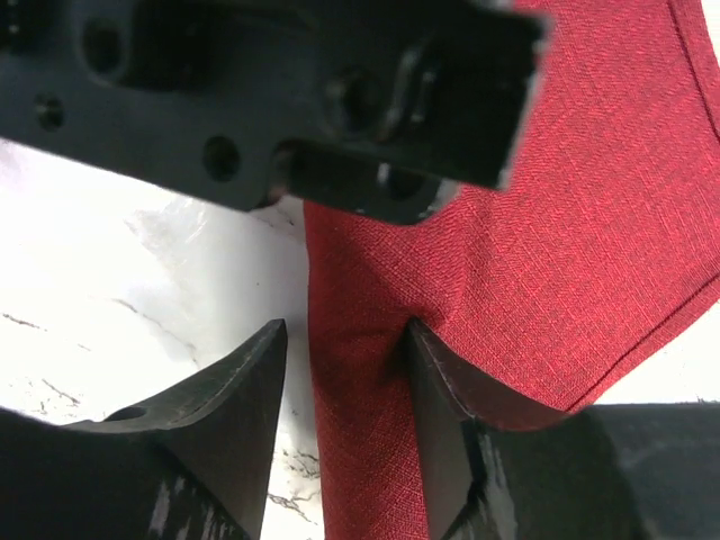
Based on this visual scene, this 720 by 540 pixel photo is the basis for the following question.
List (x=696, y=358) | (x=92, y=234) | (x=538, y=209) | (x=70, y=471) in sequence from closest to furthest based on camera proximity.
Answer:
(x=70, y=471) → (x=92, y=234) → (x=538, y=209) → (x=696, y=358)

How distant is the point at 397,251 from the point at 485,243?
43 millimetres

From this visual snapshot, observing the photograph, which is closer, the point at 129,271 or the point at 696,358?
the point at 129,271

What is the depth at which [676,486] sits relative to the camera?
30mm

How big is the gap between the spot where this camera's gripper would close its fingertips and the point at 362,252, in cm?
3.2

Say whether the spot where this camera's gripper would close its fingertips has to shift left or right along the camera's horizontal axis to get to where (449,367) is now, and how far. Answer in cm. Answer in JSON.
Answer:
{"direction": "right", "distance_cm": 2.6}

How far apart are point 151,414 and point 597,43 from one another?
165 mm

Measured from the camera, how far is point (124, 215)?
0.130m

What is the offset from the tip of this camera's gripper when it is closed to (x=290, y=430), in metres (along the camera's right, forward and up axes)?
(-0.022, 0.020, -0.041)

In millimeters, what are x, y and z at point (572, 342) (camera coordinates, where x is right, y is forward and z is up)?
(87, 184, -29)

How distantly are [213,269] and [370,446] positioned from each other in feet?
0.249

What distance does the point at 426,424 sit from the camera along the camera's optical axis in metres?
0.105

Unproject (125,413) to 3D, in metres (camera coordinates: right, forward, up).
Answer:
(-0.041, 0.075, -0.024)

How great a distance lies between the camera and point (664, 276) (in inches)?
7.23

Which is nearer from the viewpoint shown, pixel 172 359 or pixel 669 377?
pixel 172 359

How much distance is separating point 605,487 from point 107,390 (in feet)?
0.512

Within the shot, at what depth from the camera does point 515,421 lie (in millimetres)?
67

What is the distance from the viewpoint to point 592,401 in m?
0.197

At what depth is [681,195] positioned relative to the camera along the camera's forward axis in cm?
17.1

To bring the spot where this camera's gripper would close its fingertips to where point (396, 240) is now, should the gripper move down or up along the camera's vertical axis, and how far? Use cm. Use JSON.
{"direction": "up", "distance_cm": 2.9}

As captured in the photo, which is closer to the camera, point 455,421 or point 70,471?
point 70,471

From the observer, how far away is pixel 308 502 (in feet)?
0.600

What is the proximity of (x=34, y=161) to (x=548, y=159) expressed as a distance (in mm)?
159

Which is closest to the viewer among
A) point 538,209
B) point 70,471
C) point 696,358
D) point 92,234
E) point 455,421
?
point 70,471

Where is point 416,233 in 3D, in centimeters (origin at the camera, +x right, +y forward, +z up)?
(1.6, 13.5, 1.2)

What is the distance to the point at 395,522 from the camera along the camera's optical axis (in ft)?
0.474

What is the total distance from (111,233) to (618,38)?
0.567 ft
